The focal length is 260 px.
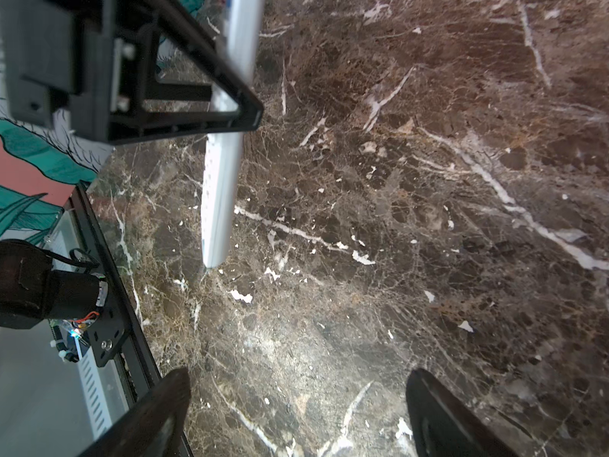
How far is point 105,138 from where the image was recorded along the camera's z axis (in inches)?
4.64

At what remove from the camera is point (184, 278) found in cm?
32.0

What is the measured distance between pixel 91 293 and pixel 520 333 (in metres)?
0.48

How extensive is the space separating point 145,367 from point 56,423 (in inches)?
7.91

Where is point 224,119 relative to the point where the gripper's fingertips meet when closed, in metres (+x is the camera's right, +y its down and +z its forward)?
(-0.042, -0.112, 0.056)

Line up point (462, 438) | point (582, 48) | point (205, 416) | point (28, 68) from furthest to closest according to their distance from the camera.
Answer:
1. point (205, 416)
2. point (582, 48)
3. point (28, 68)
4. point (462, 438)

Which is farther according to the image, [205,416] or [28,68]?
[205,416]

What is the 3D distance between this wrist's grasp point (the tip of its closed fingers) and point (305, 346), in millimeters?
141

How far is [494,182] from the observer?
19.7cm

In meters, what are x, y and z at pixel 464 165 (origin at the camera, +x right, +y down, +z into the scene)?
(0.127, -0.046, 0.210)

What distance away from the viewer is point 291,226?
268 mm

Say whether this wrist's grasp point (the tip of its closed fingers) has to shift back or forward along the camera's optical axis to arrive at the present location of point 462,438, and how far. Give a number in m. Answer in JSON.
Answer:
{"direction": "back", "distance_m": 0.029}

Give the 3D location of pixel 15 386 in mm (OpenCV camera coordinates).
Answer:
(-525, 268, 437)

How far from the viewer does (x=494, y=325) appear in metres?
0.17

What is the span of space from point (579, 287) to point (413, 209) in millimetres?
107

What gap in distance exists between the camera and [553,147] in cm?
18.7

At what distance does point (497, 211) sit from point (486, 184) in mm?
21

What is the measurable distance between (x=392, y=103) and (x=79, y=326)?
50.6 centimetres

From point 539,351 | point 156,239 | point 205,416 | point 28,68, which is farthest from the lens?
point 156,239

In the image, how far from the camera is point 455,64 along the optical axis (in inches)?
9.34

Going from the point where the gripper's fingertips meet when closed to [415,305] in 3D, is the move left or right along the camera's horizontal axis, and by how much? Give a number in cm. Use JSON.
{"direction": "right", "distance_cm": 8.8}

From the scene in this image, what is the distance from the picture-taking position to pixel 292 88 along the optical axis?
0.33 metres

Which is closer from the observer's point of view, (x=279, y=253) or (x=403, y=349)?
(x=403, y=349)

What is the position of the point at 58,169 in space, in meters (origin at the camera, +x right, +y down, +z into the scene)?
(-0.518, -0.117, 0.524)

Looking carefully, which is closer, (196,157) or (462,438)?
(462,438)

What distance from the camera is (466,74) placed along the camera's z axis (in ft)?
0.76
